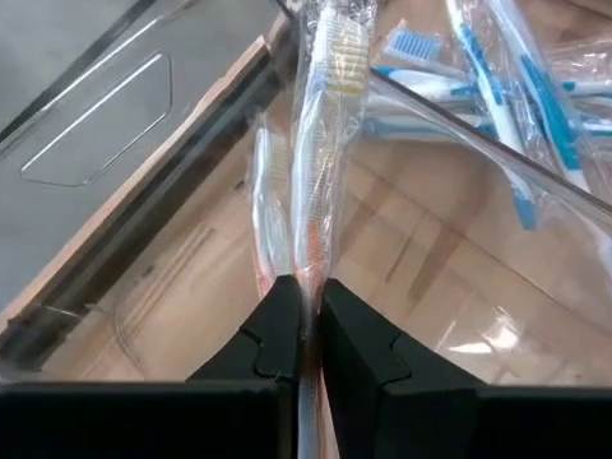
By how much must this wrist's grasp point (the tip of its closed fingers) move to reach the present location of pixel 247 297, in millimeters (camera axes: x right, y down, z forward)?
(-30, 15, 100)

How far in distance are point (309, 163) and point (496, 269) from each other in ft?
0.451

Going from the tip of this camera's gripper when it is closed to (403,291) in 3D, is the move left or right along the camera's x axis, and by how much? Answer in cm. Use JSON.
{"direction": "right", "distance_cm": 4.8}

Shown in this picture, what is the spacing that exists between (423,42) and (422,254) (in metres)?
0.131

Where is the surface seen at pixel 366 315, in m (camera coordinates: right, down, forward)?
(0.012, 0.017, 0.084)

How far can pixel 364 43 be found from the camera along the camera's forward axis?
133mm

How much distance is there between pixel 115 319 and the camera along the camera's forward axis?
20.9cm

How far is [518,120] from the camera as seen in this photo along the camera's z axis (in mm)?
214

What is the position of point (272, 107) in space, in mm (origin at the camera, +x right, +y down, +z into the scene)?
(-22, -76, 259)

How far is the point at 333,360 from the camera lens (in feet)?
0.270

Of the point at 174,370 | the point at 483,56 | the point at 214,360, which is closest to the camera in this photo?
the point at 214,360

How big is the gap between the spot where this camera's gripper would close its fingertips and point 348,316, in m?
0.029

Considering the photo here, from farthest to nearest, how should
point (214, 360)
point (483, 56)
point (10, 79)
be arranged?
1. point (10, 79)
2. point (483, 56)
3. point (214, 360)

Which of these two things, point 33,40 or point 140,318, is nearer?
point 140,318

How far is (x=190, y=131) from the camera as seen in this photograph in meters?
0.238

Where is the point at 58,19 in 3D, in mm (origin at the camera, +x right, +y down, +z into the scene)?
(-1071, -907, 1688)

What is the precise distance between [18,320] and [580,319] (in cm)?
26.5

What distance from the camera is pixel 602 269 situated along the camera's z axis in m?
0.209

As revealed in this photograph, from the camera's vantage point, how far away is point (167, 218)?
232 millimetres

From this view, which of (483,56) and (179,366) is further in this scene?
(483,56)

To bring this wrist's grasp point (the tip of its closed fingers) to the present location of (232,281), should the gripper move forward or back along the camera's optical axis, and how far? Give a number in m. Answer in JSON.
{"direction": "forward", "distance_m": 0.105}

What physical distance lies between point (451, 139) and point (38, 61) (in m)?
1.861

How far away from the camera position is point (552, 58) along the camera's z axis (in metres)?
0.230

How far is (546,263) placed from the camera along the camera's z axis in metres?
0.212

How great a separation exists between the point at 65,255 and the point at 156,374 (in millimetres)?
77

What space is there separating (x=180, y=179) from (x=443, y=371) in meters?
0.200

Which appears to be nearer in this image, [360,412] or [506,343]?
[360,412]
